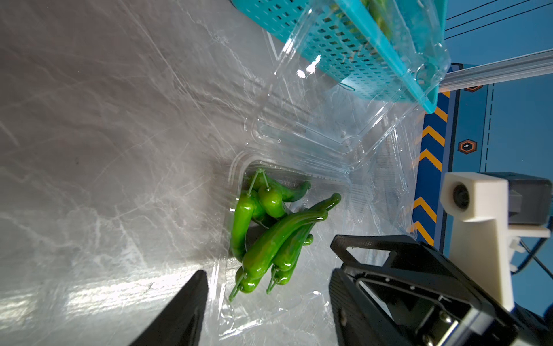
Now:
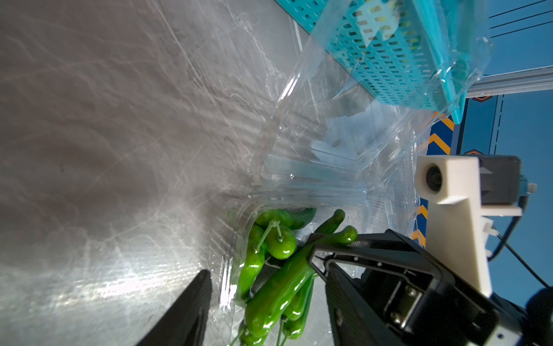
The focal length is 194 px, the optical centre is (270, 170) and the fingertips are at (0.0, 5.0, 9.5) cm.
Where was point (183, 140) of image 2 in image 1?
[172, 138]
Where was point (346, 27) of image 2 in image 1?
[320, 32]
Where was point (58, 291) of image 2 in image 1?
[77, 257]
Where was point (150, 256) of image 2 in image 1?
[148, 233]
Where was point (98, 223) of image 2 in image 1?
[106, 205]
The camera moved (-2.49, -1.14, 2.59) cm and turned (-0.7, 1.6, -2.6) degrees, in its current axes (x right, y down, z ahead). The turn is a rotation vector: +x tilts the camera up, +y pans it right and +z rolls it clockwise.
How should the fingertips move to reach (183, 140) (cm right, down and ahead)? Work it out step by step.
Match in image 1: (172, 138)
Lens distortion: small
Without the rotation = (172, 138) rotated by (0.7, -1.6, 2.6) degrees = (167, 130)
Parallax in x = 167 - 183 = -16 px
Pixels from centre = 167 - 270 = -103 px
Depth = (focal length * move right - pixels from centre * move ahead) / parallax = (194 * (-2.49) - (-103) * 2.59) / (-16) = (-483.06 - (-266.77)) / (-16) = -216.29 / (-16) = 13.5 cm
Right of the camera ≈ -6.1 cm
Down from the camera ≈ -1.9 cm
Offset = (right, down, depth) - fingertips = (-6.1, -1.9, 13.5) - (0.0, 5.0, 9.5) = (-6.1, -6.9, 4.0) cm
Is that point where the fingertips would close? no
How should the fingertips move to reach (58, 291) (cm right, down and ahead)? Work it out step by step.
Match in image 1: (77, 257)
Lens distortion: small
Without the rotation = (77, 257) rotated by (0.7, -1.6, 2.6) degrees = (63, 247)
Parallax in y = 247 - 291 = -44 px
Pixels from centre = 247 - 170 = 77 px
Depth = (focal length * move down - pixels from centre * move ahead) / parallax = (194 * (-1.14) - 77 * 2.59) / (-44) = (-221.16 - 199.43) / (-44) = -420.59 / (-44) = 9.6 cm
Right of the camera ≈ -10.6 cm
Down from the camera ≈ 5.6 cm
Offset = (right, down, depth) - fingertips = (-10.6, 5.6, 9.6) - (0.0, 5.0, 9.5) = (-10.6, 0.6, 0.1) cm
Is that point where the fingertips would close? no
